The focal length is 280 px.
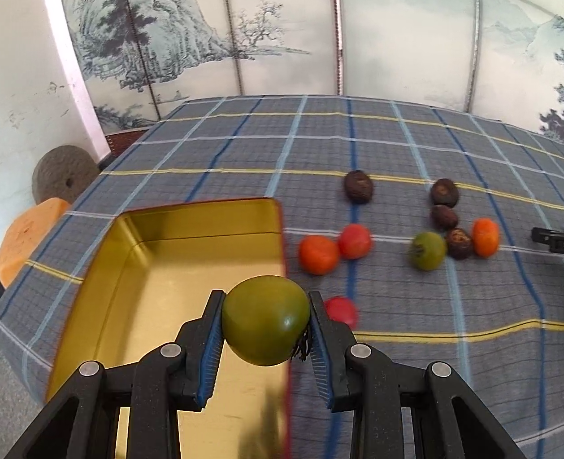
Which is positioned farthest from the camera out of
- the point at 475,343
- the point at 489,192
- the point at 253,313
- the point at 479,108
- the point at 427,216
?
the point at 479,108

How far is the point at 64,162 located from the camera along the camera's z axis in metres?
1.15

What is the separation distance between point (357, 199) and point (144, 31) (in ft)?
4.33

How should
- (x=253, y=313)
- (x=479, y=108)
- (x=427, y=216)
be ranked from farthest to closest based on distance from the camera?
(x=479, y=108), (x=427, y=216), (x=253, y=313)

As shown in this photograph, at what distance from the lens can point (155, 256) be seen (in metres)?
0.27

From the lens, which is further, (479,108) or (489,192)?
(479,108)

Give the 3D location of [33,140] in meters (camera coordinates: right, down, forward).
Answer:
(-1.333, -0.481, 0.974)

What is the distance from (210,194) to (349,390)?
314 mm

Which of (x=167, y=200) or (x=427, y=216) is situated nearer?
(x=427, y=216)

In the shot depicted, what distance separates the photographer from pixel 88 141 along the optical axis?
1.38m

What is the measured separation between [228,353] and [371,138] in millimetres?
386

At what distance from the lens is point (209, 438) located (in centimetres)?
15.0

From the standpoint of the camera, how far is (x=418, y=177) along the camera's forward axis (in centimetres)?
34.4

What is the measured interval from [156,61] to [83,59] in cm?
53.2

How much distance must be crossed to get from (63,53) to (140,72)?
0.60 m

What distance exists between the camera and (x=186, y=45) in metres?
0.99

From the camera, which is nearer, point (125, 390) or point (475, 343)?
point (125, 390)

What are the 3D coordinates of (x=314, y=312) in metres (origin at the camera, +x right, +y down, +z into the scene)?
(0.013, 0.032, 0.102)

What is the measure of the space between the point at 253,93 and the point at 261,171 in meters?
0.89

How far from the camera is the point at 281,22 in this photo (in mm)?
801

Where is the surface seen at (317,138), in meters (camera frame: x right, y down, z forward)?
(0.060, -0.148, 0.433)

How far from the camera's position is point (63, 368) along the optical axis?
0.475 feet

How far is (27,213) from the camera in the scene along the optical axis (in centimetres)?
64.7
